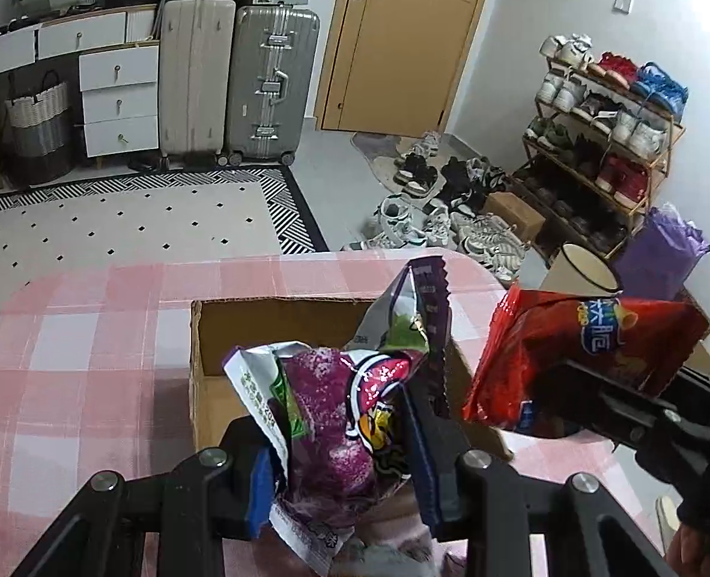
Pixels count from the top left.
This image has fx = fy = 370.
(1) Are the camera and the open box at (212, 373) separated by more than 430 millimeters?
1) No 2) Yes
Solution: 1
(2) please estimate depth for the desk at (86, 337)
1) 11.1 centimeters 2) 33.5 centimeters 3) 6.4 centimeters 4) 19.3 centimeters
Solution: 2
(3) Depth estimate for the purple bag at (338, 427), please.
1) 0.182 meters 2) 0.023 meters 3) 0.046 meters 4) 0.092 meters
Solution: 4
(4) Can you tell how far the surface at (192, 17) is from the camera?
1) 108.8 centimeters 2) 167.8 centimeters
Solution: 1
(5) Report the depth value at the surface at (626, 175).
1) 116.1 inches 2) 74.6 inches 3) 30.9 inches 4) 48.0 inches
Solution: 4
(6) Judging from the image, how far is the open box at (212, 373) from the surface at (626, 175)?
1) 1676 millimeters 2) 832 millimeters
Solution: 1
